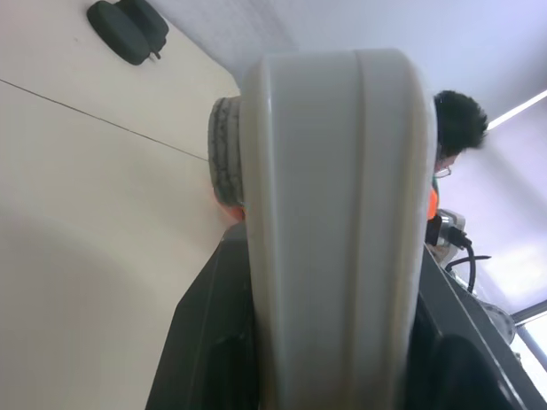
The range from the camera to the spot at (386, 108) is 2.1 inches.
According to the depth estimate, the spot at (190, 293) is 2.4 inches from the camera.
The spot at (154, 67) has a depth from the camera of 17.6 inches.
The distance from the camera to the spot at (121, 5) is 16.9 inches.
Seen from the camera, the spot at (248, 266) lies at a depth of 2.6 inches.
